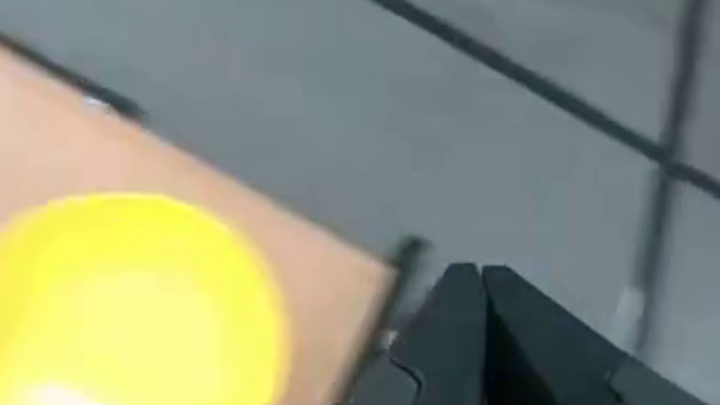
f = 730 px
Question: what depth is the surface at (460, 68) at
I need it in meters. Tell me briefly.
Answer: The estimated depth of the surface at (460, 68) from the camera is 1.994 meters.

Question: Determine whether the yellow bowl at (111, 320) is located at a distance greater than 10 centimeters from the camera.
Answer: Yes

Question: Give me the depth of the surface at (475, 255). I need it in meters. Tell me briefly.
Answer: From the lens, the surface at (475, 255) is about 1.671 meters away.

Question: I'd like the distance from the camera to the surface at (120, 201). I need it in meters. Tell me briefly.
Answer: From the lens, the surface at (120, 201) is about 0.306 meters away.

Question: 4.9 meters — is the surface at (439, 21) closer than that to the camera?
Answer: Yes

